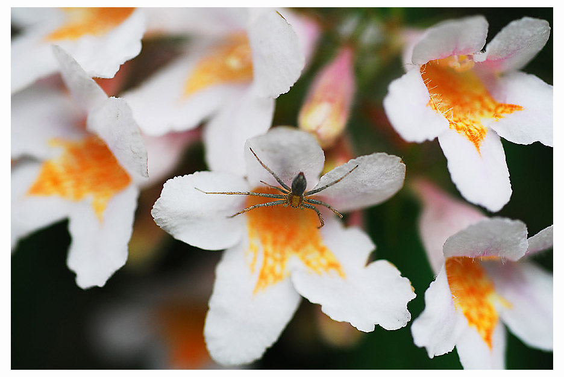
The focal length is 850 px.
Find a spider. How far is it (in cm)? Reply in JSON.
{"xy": [289, 194], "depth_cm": 6.6}
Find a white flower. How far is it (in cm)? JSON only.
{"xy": [285, 244], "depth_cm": 6.9}
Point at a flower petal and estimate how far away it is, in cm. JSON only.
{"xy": [356, 283], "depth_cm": 6.6}
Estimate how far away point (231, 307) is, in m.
0.065
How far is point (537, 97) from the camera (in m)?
0.068
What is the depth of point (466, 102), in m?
0.069
